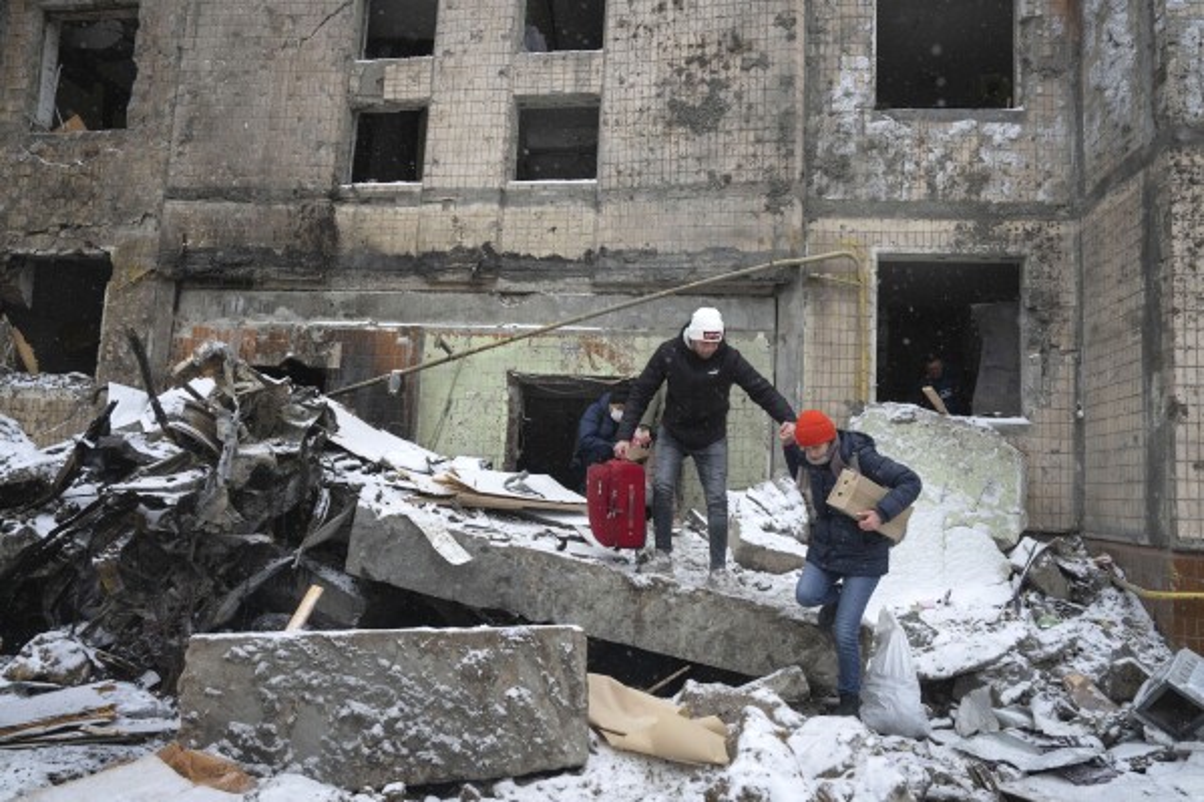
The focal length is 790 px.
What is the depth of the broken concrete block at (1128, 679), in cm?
501.2
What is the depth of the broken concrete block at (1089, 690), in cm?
485.5
